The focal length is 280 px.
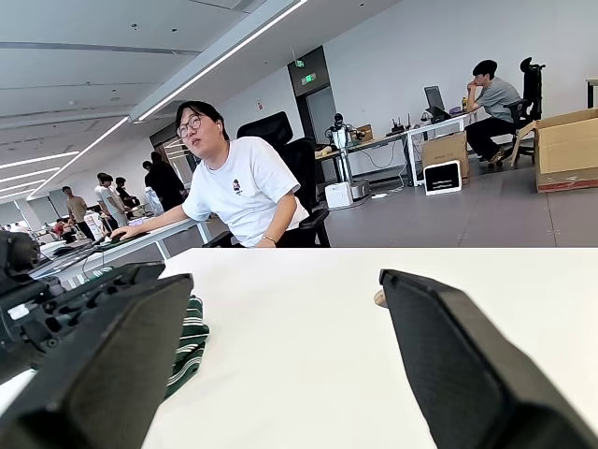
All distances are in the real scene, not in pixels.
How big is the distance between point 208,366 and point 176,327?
0.840 ft

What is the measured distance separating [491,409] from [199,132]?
107.1 centimetres

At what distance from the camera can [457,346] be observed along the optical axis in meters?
0.06

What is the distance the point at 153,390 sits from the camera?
2.91 inches

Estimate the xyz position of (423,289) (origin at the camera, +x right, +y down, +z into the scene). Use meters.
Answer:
(0.032, 0.012, 0.072)

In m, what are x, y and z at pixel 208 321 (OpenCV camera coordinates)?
(-0.126, 0.110, 0.405)

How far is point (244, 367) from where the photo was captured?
0.29 meters

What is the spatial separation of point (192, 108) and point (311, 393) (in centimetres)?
101.2

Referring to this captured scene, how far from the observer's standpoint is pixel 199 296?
1.620ft

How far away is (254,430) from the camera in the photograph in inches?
8.62

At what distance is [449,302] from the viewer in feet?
0.21

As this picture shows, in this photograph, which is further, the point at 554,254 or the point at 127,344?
the point at 554,254

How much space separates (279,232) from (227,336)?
0.65m

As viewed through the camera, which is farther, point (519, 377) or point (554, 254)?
point (554, 254)

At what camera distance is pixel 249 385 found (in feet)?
0.87

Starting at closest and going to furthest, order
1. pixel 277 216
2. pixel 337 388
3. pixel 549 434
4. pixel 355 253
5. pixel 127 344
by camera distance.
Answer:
1. pixel 549 434
2. pixel 127 344
3. pixel 337 388
4. pixel 355 253
5. pixel 277 216

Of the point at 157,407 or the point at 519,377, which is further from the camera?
the point at 157,407

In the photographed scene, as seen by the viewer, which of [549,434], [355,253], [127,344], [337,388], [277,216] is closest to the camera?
[549,434]

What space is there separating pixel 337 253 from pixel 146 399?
0.44m

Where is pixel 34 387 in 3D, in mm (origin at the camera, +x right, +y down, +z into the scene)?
(-46, 25, 48)

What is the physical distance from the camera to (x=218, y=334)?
0.37 meters

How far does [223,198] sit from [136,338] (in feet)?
3.38

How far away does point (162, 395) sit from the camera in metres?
0.08
